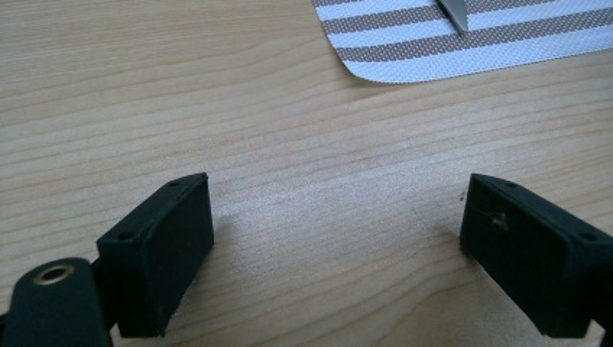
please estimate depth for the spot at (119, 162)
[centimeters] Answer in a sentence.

The camera is separated from the spot at (119, 162) by 11.6 centimetres.

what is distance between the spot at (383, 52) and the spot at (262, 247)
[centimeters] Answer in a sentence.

As the crow flies, the spot at (383, 52) to the spot at (262, 247) is 10.1 centimetres.

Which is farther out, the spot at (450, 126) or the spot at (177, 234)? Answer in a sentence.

Of the spot at (450, 126) and the spot at (177, 234), the camera is farther from the spot at (450, 126).

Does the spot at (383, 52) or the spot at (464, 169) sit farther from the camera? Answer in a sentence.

As for the spot at (383, 52) and the spot at (464, 169), the farther away is the spot at (383, 52).

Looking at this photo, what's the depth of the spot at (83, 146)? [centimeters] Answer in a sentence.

The spot at (83, 146) sits 11.9 centimetres from the camera.

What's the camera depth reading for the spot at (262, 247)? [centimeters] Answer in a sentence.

From the viewpoint of this photo, the spot at (262, 247) is 10.1 centimetres away.

